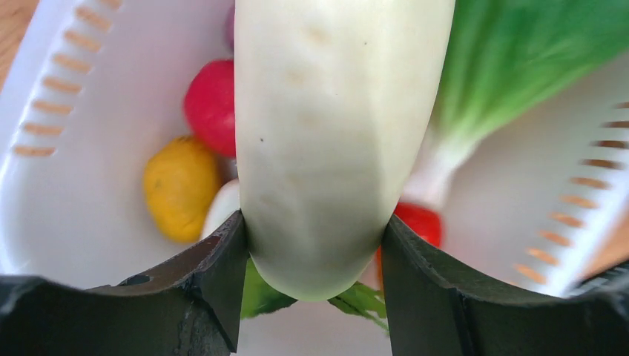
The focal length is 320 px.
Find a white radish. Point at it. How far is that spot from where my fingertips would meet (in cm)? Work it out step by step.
Where the fingertips would meet: pixel (317, 218), depth ≈ 14.9 cm
White radish: pixel (339, 58), depth ≈ 8.2 cm
Ahead = object depth - fingertip depth = 8.2 - 14.9 = -6.7 cm
Right of the fingertips ≈ 0.6 cm
Down from the fingertips ≈ -4.9 cm
Distance = √(ahead² + right² + down²) = √((-6.7)² + 0.6² + (-4.9)²) = 8.3 cm
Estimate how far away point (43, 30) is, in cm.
14.3
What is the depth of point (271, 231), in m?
0.121
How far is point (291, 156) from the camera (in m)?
0.100
